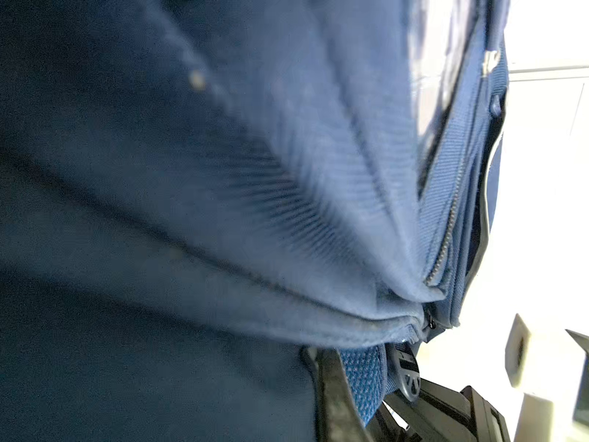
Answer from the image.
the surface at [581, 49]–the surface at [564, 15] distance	4 in
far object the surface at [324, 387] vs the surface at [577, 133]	The surface at [577, 133]
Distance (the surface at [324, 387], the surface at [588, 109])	32 in
